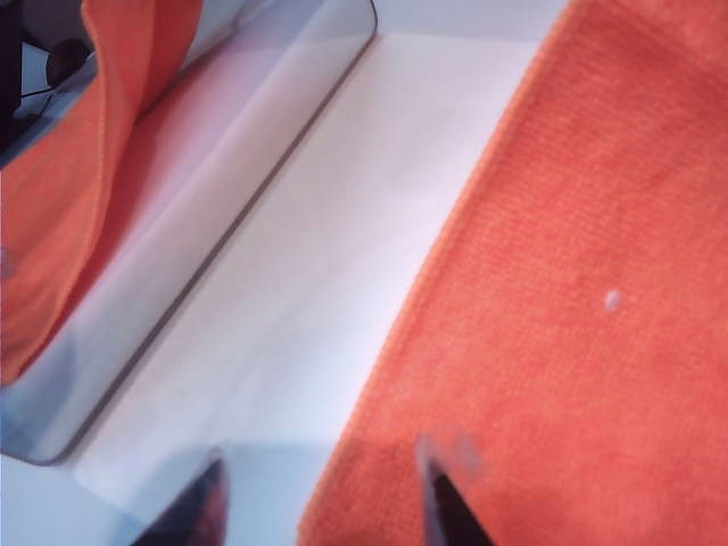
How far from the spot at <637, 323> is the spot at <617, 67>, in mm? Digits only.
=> 66
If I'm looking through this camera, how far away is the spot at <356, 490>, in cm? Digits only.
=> 12.8
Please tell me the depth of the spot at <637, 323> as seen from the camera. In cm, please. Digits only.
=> 13.9
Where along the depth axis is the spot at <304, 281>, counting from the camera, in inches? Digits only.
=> 6.4
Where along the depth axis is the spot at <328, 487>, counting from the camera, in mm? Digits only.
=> 129
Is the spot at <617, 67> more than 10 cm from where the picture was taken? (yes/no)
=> yes
